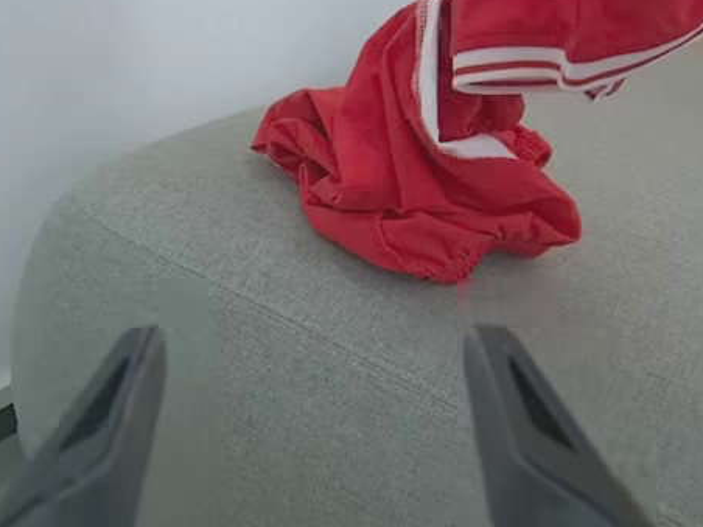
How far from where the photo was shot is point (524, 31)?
34.1cm

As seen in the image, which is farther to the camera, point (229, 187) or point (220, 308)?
point (229, 187)

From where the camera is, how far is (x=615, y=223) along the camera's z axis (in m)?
0.51

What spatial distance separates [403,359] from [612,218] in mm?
210

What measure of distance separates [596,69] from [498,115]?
0.09 meters

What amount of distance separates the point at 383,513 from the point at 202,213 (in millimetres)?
207

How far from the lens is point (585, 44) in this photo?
328 millimetres

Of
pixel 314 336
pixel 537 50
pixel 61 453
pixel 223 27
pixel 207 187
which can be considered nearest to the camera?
pixel 61 453

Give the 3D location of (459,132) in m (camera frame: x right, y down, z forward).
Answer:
(0.057, -0.068, 0.403)

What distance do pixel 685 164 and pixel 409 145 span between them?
333mm

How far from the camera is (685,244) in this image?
0.51 meters

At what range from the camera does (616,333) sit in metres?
0.41

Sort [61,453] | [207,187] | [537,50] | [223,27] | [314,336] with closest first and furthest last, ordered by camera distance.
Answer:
[61,453] → [537,50] → [314,336] → [207,187] → [223,27]

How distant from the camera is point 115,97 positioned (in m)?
0.66

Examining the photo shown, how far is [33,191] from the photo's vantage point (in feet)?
2.01

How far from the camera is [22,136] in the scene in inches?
23.06

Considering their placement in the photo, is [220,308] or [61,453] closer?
[61,453]

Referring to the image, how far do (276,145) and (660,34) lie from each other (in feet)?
0.79

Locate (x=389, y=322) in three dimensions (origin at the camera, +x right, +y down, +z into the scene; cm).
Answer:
(2.1, 3.2, 40.0)

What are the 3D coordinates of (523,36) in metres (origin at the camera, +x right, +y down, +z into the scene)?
(0.076, -0.099, 0.342)

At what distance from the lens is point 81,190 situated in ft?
1.59

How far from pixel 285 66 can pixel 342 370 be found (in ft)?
1.79

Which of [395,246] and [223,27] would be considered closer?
[395,246]
